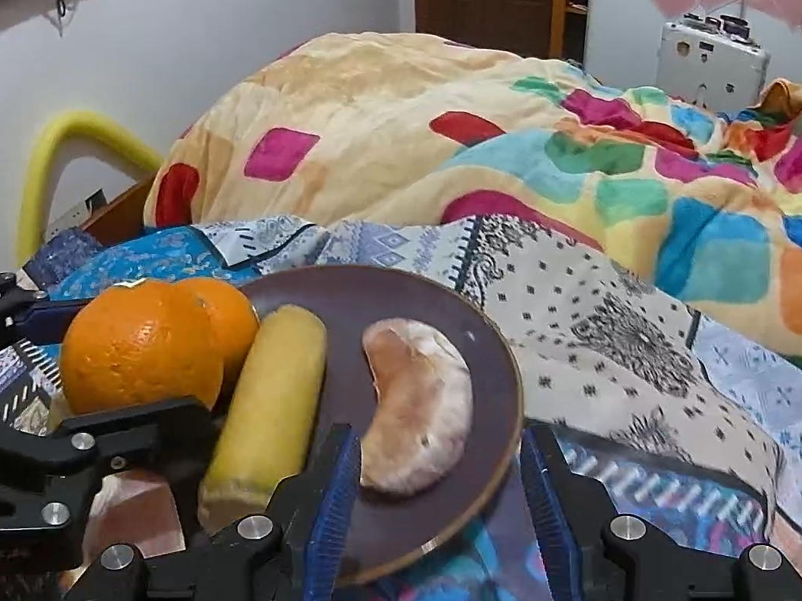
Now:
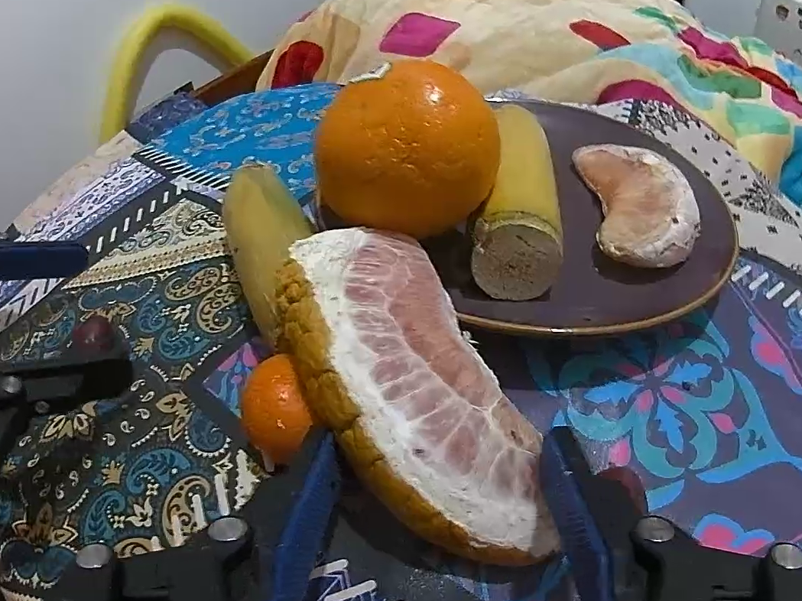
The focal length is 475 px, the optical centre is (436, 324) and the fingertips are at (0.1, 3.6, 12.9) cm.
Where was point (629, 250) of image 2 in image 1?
[375, 481]
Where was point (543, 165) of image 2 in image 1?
[295, 385]
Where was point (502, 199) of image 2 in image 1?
[222, 458]
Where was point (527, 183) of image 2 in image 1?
[250, 433]
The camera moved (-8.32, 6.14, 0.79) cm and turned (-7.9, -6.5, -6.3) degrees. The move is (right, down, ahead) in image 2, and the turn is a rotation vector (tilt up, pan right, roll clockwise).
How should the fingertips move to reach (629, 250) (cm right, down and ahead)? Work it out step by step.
Match in image 1: (375, 481)
Lens distortion: too large to triangulate
Estimated depth ≈ 17.1 cm
Right of the camera ≈ 7.5 cm
Down from the camera ≈ -2.9 cm
Offset = (right, down, depth) - fingertips = (7.5, -2.9, 17.1) - (0.1, 3.6, 12.9) = (7.4, -6.5, 4.2) cm
Between the fingers? no
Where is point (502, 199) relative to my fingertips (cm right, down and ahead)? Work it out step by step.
Match in image 1: (222, 458)
Lens distortion: too large to triangulate
Estimated depth ≈ 16.0 cm
Right of the camera ≈ 2.3 cm
Down from the camera ≈ -4.4 cm
Offset = (right, down, depth) - fingertips = (2.3, -4.4, 16.0) - (0.1, 3.6, 12.9) = (2.2, -8.0, 3.1) cm
Between the fingers? no
